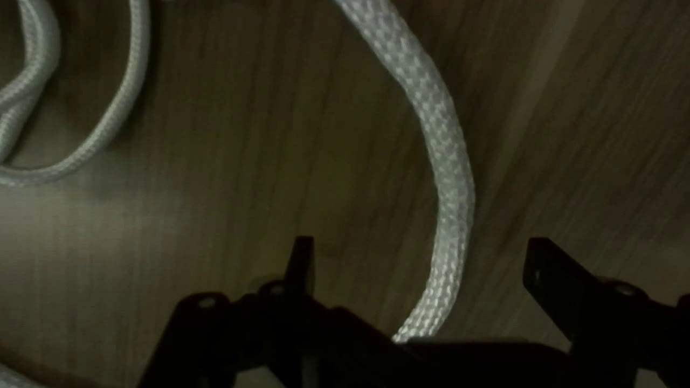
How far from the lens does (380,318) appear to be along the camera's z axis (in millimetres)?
191

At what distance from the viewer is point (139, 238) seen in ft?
0.567

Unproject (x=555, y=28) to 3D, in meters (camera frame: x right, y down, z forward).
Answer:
(0.076, -0.061, 0.145)

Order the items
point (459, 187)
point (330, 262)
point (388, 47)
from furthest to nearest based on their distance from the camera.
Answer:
1. point (330, 262)
2. point (459, 187)
3. point (388, 47)

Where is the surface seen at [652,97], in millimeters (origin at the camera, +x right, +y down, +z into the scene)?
(119, -38, 155)

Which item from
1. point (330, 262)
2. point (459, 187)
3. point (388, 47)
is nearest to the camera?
point (388, 47)

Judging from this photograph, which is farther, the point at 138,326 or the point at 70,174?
the point at 138,326

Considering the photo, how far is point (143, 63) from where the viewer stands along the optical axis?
0.142 meters

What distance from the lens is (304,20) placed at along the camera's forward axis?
14.2cm

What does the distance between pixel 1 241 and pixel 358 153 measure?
0.529ft

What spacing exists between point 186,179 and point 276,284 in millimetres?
74

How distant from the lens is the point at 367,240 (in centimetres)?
17.5

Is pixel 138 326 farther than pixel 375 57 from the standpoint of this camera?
Yes

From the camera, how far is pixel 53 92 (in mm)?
149

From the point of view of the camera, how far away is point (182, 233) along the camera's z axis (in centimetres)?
17.2

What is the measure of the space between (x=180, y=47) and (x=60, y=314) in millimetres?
141

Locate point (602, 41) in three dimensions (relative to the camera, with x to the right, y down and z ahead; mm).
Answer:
(95, -57, 147)

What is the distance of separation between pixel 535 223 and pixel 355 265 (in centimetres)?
8.1

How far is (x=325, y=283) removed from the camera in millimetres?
183

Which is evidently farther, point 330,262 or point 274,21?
point 330,262

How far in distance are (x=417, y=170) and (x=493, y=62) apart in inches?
1.95

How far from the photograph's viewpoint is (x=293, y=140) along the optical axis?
0.518ft

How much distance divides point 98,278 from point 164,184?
0.194 ft
